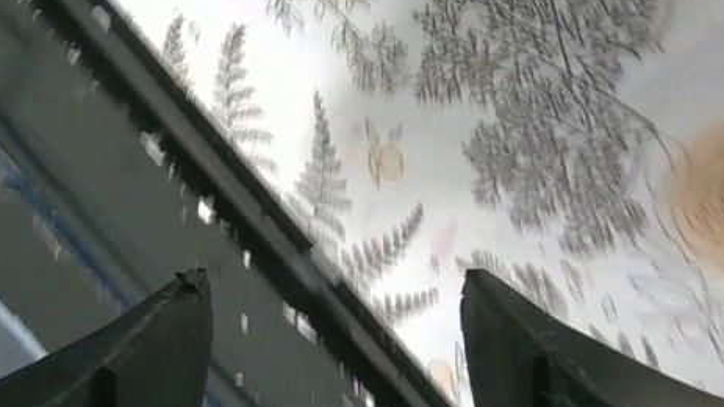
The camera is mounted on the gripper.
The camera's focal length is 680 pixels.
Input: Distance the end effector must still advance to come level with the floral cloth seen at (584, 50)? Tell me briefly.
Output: About 5 centimetres.
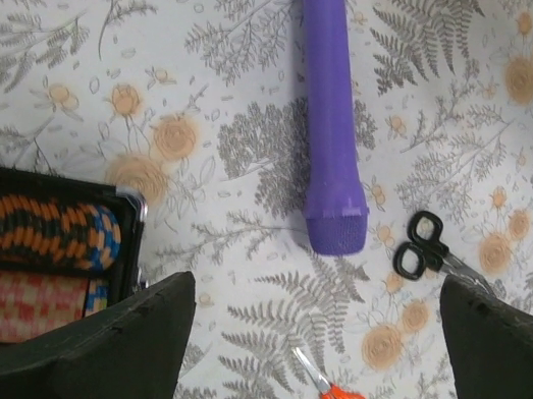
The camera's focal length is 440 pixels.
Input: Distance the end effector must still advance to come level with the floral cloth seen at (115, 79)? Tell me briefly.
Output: About 18 centimetres.
